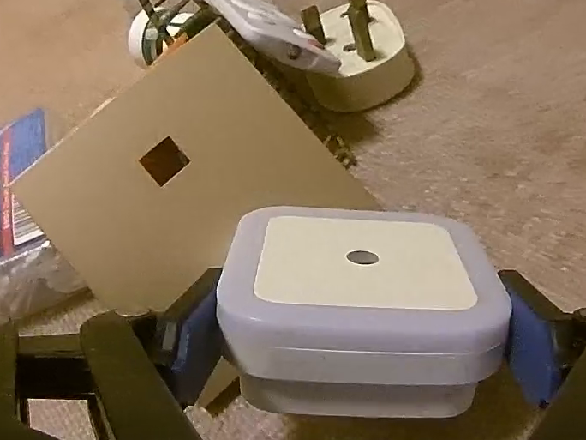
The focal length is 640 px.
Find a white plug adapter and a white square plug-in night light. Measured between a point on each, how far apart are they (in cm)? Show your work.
White plug adapter: pixel (365, 54), depth ≈ 25.1 cm
White square plug-in night light: pixel (365, 299), depth ≈ 10.9 cm
Difference in the image plane ≈ 5.9 cm
Depth difference = 25.1 - 10.9 = 14.2 cm
Total distance = sqrt(difference in the image plane^2 + depth difference^2) = sqrt(5.9^2 + 14.2^2) = 15.4 cm
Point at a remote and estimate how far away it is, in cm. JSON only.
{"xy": [258, 15], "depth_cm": 23.1}
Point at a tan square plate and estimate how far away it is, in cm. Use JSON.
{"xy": [184, 171], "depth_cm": 19.1}
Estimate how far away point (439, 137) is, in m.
0.24
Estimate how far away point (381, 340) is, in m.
0.10
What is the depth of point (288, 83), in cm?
24.4
